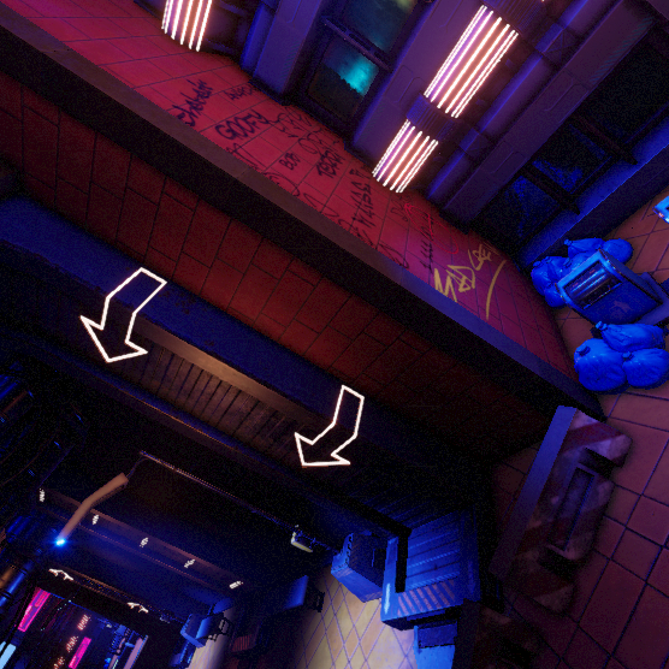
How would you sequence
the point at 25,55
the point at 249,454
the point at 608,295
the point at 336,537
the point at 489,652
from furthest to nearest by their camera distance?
the point at 336,537 > the point at 249,454 > the point at 608,295 > the point at 489,652 > the point at 25,55

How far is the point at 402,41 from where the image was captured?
7.19 m

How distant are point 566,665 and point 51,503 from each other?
14.2m

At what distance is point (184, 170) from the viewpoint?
4.77m

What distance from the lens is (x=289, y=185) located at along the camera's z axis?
5685mm

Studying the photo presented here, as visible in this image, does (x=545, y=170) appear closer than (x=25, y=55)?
No

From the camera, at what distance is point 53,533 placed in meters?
13.8

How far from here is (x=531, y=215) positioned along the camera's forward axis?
885 cm

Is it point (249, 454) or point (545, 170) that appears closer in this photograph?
point (249, 454)

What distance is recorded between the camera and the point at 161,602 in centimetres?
1726

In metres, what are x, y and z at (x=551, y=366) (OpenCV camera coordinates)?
(3.35, 0.49, 6.12)

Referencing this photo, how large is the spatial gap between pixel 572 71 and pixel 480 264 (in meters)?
3.41

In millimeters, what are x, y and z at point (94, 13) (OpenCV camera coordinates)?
(-3778, -5034, 5880)

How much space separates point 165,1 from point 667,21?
8338 millimetres

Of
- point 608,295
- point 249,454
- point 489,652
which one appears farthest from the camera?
point 249,454

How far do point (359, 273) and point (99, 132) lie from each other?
386 centimetres

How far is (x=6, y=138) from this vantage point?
520 centimetres

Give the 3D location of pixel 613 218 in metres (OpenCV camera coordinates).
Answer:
(5.54, -2.32, 7.91)

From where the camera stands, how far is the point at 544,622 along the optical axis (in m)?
5.16

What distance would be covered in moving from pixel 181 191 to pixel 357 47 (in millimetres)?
4552

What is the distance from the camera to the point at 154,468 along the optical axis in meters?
10.3

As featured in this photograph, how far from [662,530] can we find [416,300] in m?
3.87
